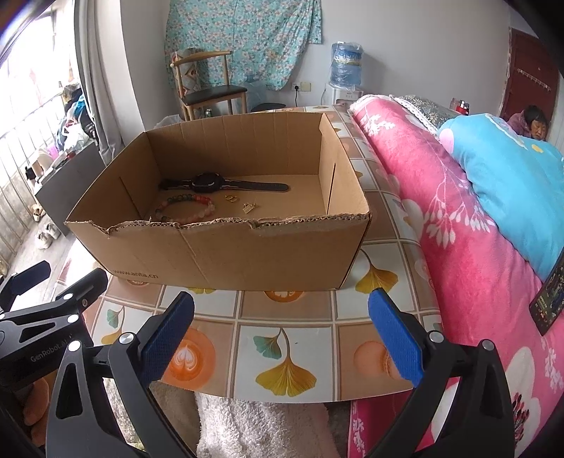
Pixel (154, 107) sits 134 centimetres from the camera.
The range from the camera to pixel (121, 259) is 19 centimetres.
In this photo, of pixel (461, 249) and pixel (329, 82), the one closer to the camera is pixel (461, 249).
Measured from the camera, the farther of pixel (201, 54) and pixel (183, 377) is pixel (201, 54).
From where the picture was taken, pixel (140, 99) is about 114 centimetres away.
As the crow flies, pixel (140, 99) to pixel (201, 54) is 56 centimetres.
